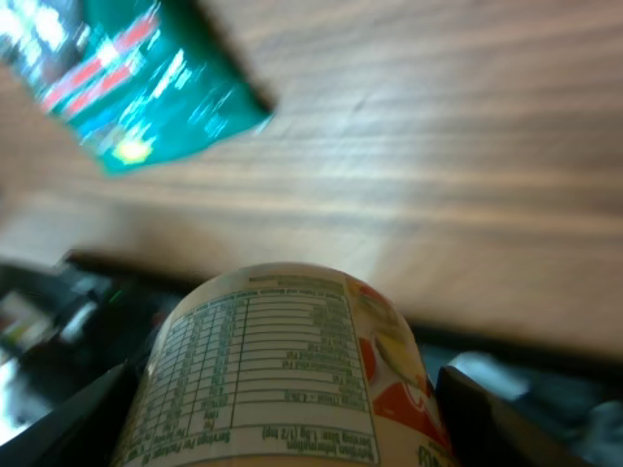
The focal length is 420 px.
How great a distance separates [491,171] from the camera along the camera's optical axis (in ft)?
0.571

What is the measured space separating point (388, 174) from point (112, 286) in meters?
0.362

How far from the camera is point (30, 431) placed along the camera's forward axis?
0.202 ft

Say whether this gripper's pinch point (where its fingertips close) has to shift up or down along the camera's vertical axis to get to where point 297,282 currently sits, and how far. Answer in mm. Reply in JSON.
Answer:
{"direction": "up", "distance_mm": 25}

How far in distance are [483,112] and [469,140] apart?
0.014 metres

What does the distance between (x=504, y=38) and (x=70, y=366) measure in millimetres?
393

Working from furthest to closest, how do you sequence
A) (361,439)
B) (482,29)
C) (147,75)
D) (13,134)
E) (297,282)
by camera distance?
(13,134) → (147,75) → (482,29) → (297,282) → (361,439)

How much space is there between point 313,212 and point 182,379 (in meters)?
0.178

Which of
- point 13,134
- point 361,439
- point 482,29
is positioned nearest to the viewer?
point 361,439

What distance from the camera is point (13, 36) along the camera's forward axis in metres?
0.206

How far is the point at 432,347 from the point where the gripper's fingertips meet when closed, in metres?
0.199

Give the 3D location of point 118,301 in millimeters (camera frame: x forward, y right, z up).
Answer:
(418, -197, -70)

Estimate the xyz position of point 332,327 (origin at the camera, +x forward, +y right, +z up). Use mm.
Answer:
(77, 4, -17)

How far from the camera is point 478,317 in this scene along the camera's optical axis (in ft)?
0.830

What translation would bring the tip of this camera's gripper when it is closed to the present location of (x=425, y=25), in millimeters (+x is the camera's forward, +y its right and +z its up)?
(47, 44, 104)

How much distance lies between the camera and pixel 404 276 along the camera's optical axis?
25.3 centimetres

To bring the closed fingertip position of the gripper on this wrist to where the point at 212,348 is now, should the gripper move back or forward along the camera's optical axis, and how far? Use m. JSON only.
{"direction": "back", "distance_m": 0.021}

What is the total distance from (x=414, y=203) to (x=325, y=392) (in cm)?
15.2

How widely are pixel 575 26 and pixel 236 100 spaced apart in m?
0.126

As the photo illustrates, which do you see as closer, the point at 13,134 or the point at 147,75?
the point at 147,75

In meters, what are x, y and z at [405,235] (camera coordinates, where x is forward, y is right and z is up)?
(0.224, 0.049, -0.001)

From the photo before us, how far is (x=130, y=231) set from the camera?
0.380m

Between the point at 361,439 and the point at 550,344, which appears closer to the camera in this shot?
the point at 361,439

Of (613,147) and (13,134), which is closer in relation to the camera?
(613,147)

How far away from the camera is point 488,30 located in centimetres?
13.5

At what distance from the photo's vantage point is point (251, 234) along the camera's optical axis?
29.2cm

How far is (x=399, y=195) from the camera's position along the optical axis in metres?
0.205
